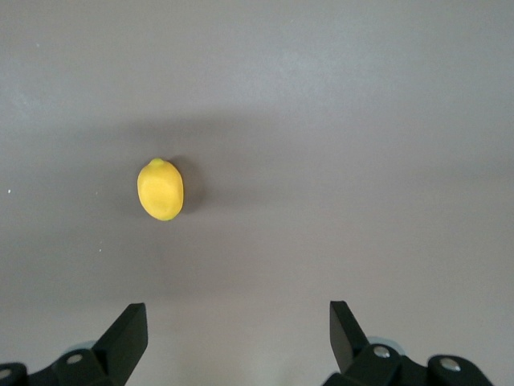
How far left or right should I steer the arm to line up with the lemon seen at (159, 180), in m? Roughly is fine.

Left by 0.12 metres

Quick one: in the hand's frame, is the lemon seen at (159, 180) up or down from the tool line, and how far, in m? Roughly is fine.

Up by 0.05 metres

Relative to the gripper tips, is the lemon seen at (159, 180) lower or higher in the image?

Higher

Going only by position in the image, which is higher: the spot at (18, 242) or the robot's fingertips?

The spot at (18, 242)

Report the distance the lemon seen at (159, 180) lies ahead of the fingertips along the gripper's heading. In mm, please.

266 millimetres

